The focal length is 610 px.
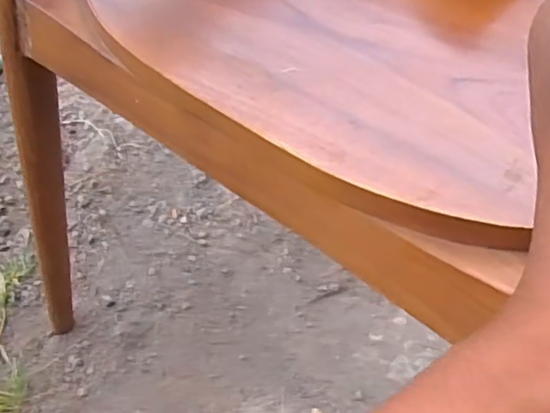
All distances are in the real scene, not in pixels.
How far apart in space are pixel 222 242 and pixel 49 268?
0.808 ft

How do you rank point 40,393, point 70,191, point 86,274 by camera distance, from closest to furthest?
point 40,393 → point 86,274 → point 70,191

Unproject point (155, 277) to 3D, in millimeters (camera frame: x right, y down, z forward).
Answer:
(-154, 91, 765)

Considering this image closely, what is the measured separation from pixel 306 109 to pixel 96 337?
0.48 metres

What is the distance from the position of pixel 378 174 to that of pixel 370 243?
0.123ft

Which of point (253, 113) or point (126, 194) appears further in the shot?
point (126, 194)

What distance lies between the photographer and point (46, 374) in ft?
2.19

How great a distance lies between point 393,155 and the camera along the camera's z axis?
0.32 metres

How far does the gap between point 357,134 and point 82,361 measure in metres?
0.50

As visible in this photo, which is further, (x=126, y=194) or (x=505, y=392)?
(x=126, y=194)

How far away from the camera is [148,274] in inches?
30.22

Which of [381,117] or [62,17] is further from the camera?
[62,17]

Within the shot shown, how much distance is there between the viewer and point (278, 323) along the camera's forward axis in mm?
733

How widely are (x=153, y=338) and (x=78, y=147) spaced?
13.79 inches

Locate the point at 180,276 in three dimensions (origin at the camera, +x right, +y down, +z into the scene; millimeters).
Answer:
(-122, 90, 765)

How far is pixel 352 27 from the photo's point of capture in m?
0.38

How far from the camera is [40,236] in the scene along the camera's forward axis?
581 millimetres

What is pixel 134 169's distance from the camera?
87.4cm

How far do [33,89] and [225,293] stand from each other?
365mm

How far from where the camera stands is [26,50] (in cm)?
45.0

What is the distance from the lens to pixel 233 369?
2.280 ft

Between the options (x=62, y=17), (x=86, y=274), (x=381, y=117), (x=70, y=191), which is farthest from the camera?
(x=70, y=191)

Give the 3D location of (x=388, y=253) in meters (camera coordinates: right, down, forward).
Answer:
(0.056, 0.024, 0.318)
